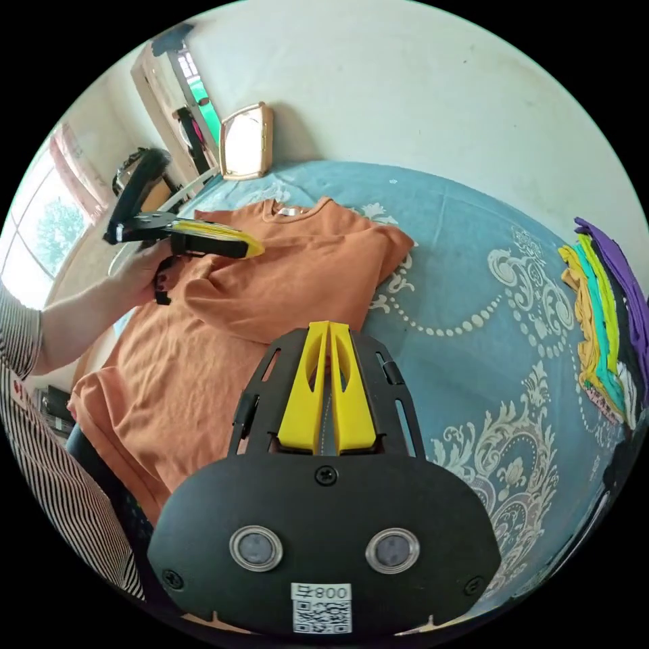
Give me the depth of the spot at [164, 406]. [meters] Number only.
0.248
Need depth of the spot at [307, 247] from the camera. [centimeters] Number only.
32.5
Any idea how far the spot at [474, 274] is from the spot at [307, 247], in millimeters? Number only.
299
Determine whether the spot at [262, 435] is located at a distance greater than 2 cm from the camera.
yes
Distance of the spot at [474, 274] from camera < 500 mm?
yes
